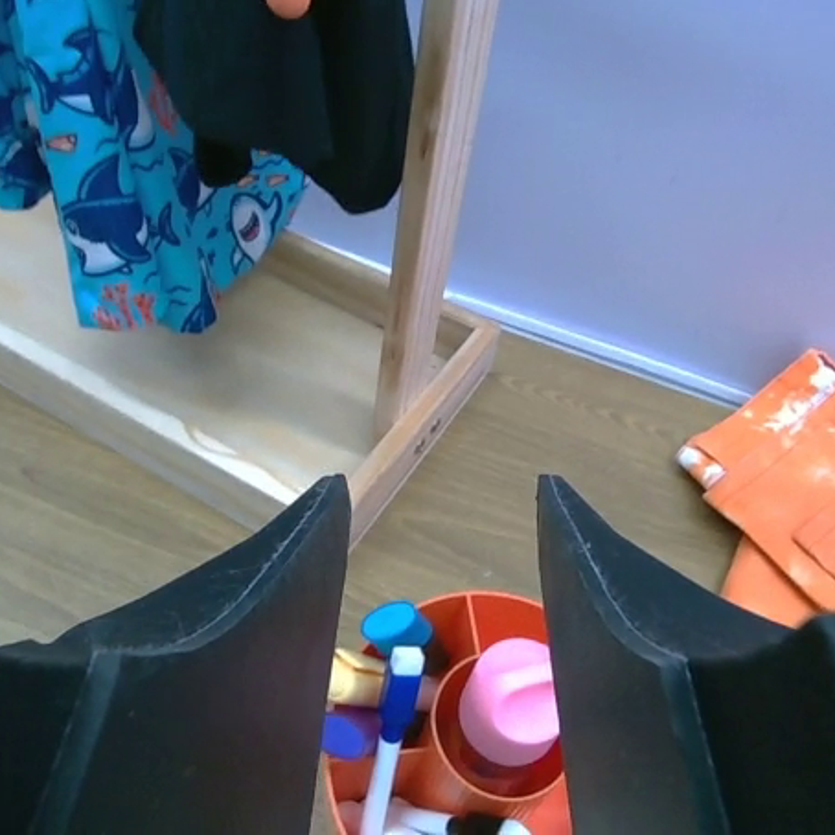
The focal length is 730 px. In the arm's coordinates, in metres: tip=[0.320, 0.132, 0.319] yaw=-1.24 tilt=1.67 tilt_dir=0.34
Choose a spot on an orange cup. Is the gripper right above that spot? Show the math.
Orange cup: pixel (434, 780)
Where the gripper would land: (374, 810)
Error right in the image ≈ 0.024 m
Error up in the image ≈ 0.011 m
Image right, in the arm's axes = (cos(yaw), sin(yaw)) = (cos(-1.24), sin(-1.24)) = (0.325, -0.946)
Image up, in the arm's axes = (-sin(yaw), cos(yaw)) = (0.946, 0.325)
Move = error right × image right + error up × image up = 0.024 × (0.325, -0.946) + 0.011 × (0.946, 0.325) = (0.018, -0.019) m
Target = tip + move = (0.320, 0.132) + (0.018, -0.019) = (0.338, 0.113) m
Length of the move = √(0.018² + (-0.019)²) = 0.026 m
Lined up (within 0.02 m)? 0.026 ≥ 0.02, so no
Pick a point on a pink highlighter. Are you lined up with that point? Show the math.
Pink highlighter: pixel (508, 714)
Where the gripper would land: (374, 810)
Error right in the image ≈ 0.045 m
Error up in the image ≈ 0.017 m
Image right, in the arm's axes = (cos(yaw), sin(yaw)) = (cos(-1.24), sin(-1.24)) = (0.325, -0.946)
Image up, in the arm's axes = (-sin(yaw), cos(yaw)) = (0.946, 0.325)
Move = error right × image right + error up × image up = 0.045 × (0.325, -0.946) + 0.017 × (0.946, 0.325) = (0.031, -0.037) m
Target = tip + move = (0.320, 0.132) + (0.031, -0.037) = (0.351, 0.095) m
Length of the move = √(0.031² + (-0.037)²) = 0.048 m
Lined up (within 0.02 m)? 0.048 ≥ 0.02, so no
